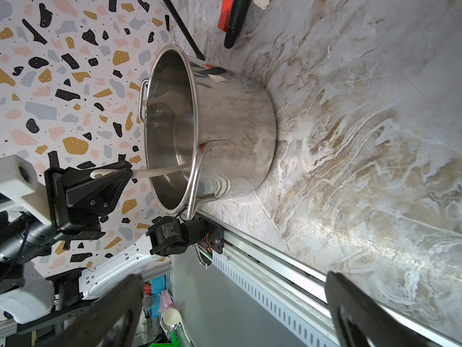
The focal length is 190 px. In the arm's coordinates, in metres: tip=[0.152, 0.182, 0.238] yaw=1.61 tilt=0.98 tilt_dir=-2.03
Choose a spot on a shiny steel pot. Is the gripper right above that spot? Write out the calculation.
Shiny steel pot: at (233, 120)
Going straight down, the gripper lands at: (388, 212)
Gap right in the picture ≈ -0.159 m
Gap up in the picture ≈ 0.110 m
Picture right, in the arm's axes = (cos(yaw), sin(yaw)) = (cos(1.61), sin(1.61)) = (-0.039, 0.999)
Picture up, in the arm's axes = (-sin(yaw), cos(yaw)) = (-0.999, -0.039)
Move = gap right · picture right + gap up · picture up = -0.159 · (-0.039, 0.999) + 0.110 · (-0.999, -0.039) = (-0.104, -0.163) m
Goal = tip + move = (0.152, 0.182) + (-0.104, -0.163) = (0.048, 0.019) m
Length of the move = √((-0.104)² + (-0.163)²) = 0.193 m
Lined up (within 0.02 m)? 0.193 ≥ 0.02, so no
